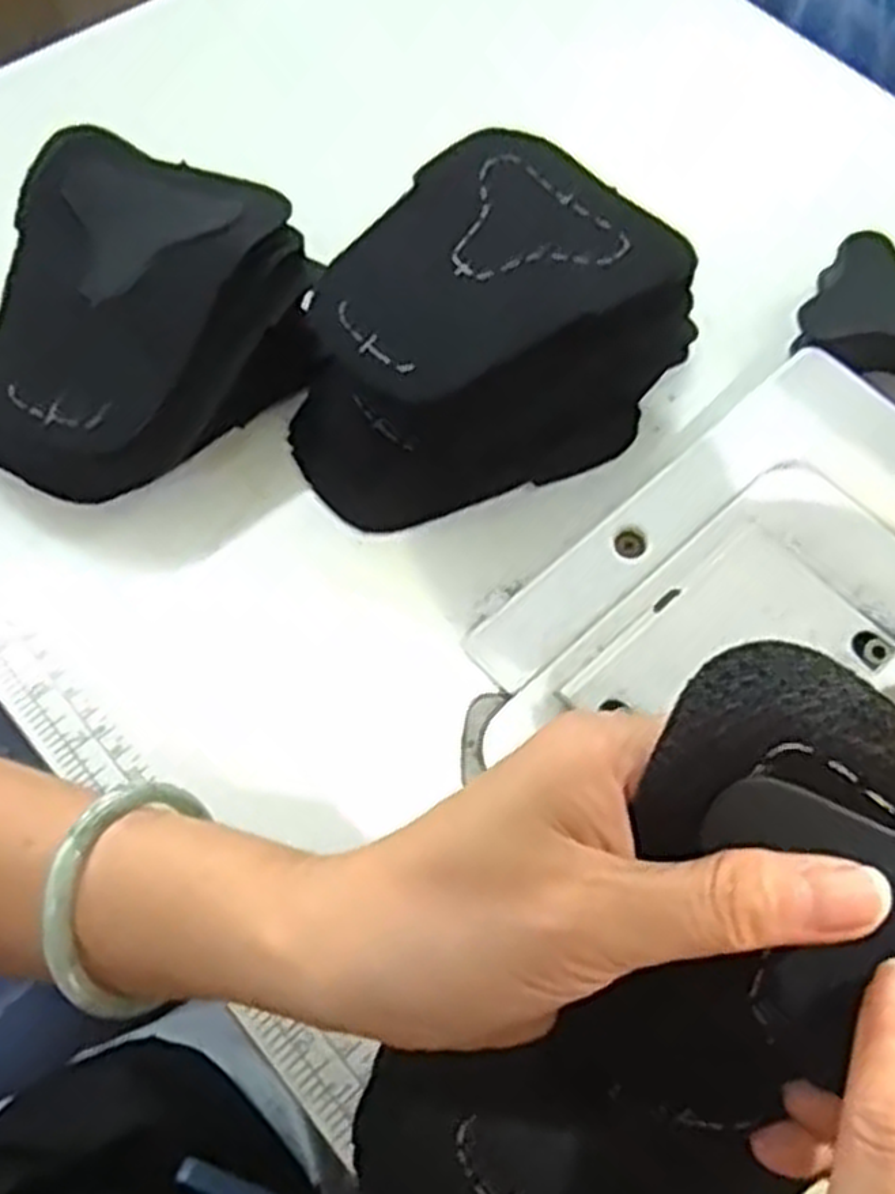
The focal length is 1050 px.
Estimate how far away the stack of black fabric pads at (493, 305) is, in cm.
42.9
